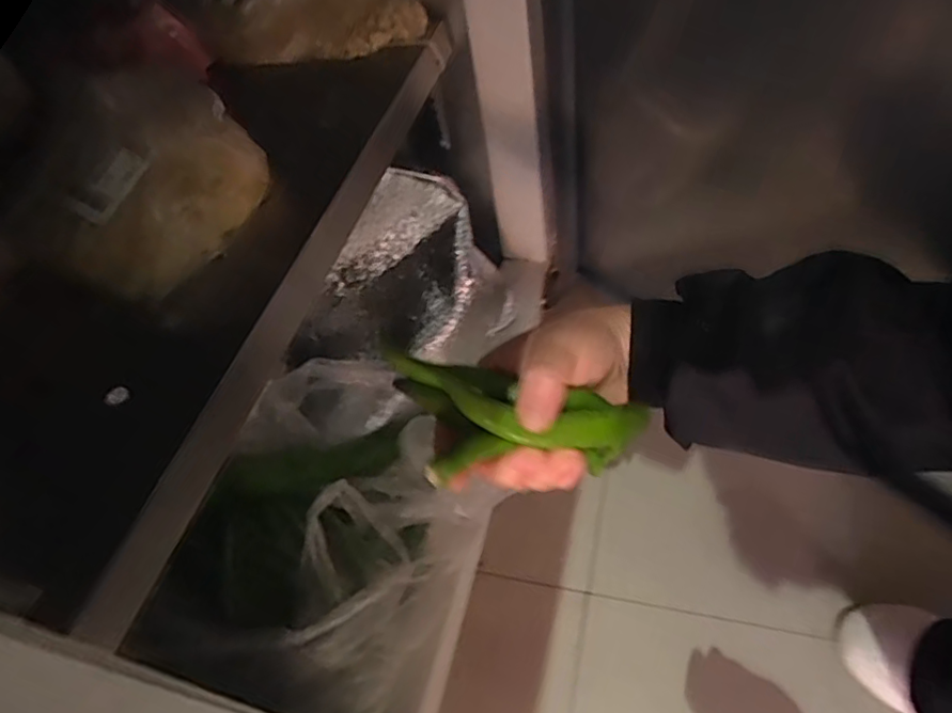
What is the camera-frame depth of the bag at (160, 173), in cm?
34.4
